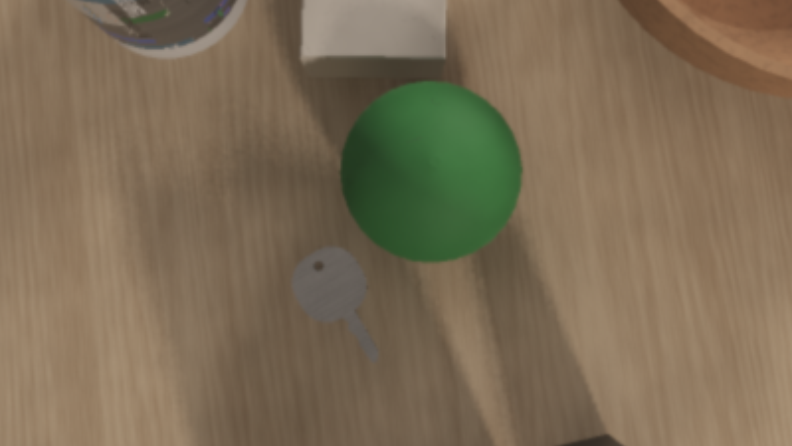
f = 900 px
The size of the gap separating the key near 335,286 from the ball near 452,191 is 2 centimetres.
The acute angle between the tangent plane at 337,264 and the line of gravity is 89°.
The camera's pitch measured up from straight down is 3°.
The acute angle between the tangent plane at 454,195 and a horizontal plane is 23°.
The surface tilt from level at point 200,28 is 90°.
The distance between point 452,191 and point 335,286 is 8 centimetres.
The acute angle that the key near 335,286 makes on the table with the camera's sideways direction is 59°.
